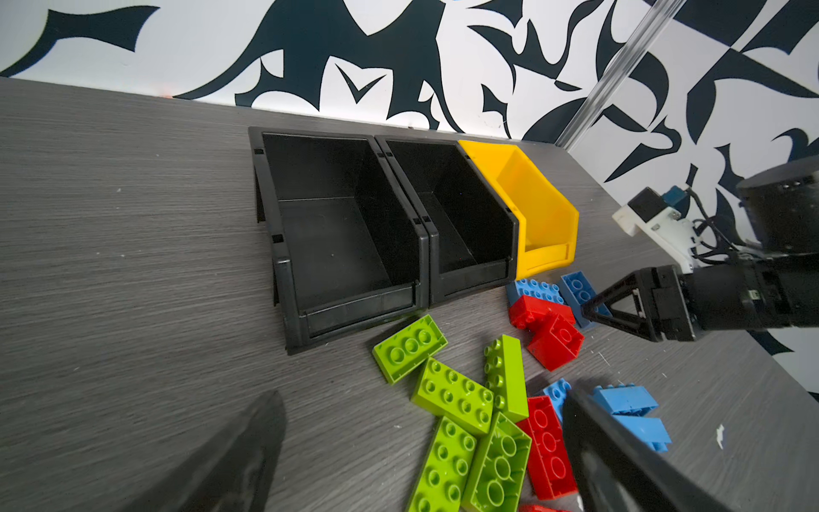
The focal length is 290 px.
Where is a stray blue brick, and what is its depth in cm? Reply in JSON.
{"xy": [627, 400], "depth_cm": 27.4}
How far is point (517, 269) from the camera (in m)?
0.328
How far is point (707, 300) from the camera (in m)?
0.254
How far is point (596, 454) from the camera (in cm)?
7.7
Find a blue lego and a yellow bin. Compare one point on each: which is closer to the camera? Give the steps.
Blue lego: pixel (524, 286), depth ≈ 33.9 cm
Yellow bin: pixel (547, 216), depth ≈ 40.4 cm
Depths: 33.9 < 40.4
Closer: blue lego
